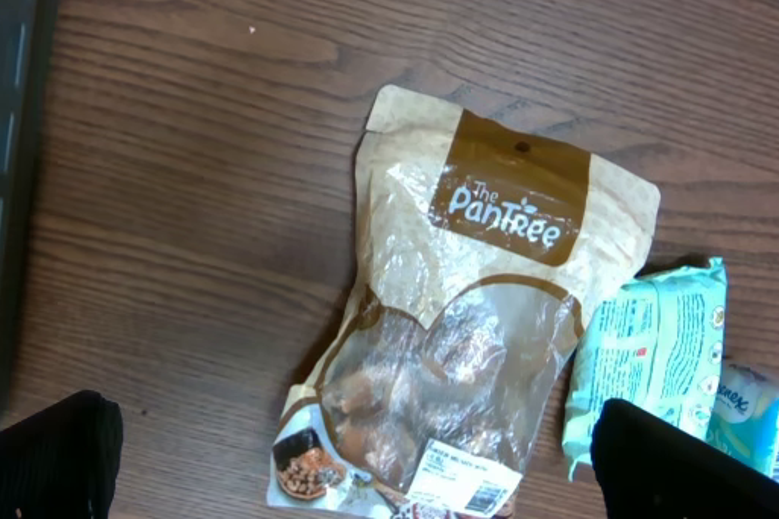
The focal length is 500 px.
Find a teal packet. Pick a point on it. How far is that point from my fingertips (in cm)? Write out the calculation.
Where the fingertips would meet: at (345, 421), depth ≈ 9.5 cm
Teal packet: at (650, 345), depth ≈ 25.4 cm
Ahead = object depth - fingertip depth = 25.4 - 9.5 = 15.9 cm
Right of the fingertips ≈ 15.6 cm
Down from the fingertips ≈ 1.7 cm
Total distance = sqrt(ahead^2 + right^2 + down^2) = sqrt(15.9^2 + 15.6^2 + 1.7^2) = 22.3 cm
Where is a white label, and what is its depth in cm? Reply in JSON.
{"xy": [462, 483], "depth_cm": 24.9}
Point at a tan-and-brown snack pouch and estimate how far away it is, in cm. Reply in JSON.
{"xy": [506, 222], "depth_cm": 23.2}
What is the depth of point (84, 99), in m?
0.25
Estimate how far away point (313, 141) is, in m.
0.26
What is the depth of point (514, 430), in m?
0.25
